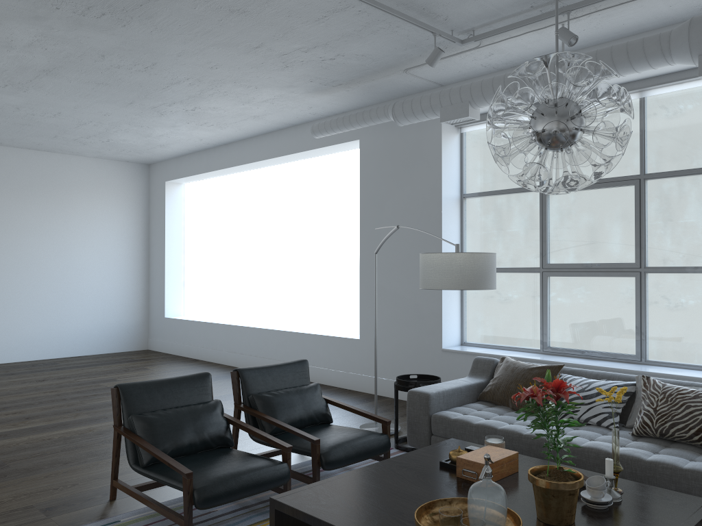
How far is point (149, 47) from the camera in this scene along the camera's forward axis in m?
5.05

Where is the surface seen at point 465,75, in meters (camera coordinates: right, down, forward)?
(1.08, -1.78, 5.77)

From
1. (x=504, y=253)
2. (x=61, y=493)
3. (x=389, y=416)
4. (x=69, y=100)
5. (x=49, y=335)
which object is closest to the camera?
(x=61, y=493)

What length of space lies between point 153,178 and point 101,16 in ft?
20.7

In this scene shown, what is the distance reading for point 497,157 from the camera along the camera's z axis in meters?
2.44

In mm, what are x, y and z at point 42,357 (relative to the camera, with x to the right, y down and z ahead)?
(-4759, 1463, 9368)

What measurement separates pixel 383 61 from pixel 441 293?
90.5 inches

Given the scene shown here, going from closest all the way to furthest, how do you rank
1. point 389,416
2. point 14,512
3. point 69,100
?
point 14,512, point 389,416, point 69,100

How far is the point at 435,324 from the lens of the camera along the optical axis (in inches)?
242

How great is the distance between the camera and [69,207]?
9679mm

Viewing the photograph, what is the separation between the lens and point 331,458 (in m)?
3.61

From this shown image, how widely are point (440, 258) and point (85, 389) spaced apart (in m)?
5.36

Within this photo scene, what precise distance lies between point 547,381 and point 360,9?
3022 millimetres

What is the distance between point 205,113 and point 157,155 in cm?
298

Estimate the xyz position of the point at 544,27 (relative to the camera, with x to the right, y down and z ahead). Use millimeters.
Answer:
(1472, -1795, 4622)

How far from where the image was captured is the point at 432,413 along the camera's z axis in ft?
13.7

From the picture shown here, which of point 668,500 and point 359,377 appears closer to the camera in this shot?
point 668,500

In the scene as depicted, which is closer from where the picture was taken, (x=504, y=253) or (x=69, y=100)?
(x=69, y=100)

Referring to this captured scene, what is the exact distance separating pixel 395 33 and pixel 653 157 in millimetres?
15784

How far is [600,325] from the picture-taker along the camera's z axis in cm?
1743

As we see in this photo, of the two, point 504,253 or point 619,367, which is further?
point 504,253

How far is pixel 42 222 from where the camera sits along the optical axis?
9.39 metres

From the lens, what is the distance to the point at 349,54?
5206 mm
